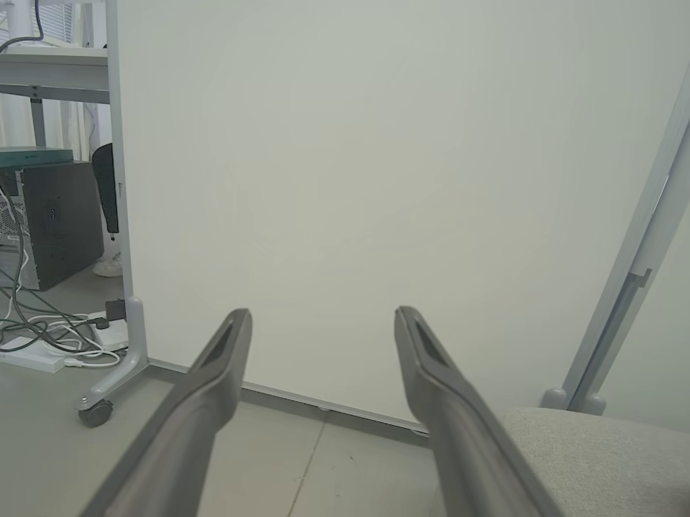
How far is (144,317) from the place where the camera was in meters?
0.793

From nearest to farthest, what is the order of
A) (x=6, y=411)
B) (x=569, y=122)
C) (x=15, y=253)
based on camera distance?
(x=569, y=122) < (x=6, y=411) < (x=15, y=253)

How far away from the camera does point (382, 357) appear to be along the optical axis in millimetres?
748

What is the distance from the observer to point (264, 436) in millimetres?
752

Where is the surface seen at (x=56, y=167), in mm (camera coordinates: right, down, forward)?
(-1062, -336, 1196)

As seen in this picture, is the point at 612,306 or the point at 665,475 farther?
the point at 612,306

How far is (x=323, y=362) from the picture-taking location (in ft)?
2.526

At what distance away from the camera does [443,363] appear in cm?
8.9

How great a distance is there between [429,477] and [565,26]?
2.708 ft

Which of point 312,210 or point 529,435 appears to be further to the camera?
point 312,210

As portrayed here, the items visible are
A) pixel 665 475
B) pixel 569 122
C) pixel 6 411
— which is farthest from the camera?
pixel 6 411

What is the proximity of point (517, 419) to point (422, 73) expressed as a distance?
1.713 feet

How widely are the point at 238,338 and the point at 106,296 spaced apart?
1.479 metres

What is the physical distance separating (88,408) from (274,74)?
2.451 ft

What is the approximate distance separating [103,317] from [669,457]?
1307 mm

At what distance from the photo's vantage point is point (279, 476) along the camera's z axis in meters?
0.666

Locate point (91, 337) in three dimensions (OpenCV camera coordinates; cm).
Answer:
(-75.1, 23.7, 98.0)

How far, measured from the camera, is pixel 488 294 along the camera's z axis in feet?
2.229

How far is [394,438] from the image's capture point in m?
0.818

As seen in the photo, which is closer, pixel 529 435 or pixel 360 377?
pixel 529 435

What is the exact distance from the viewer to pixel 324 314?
734mm

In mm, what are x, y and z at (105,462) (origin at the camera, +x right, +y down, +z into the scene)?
(-449, 384, 616)

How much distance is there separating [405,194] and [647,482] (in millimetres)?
478
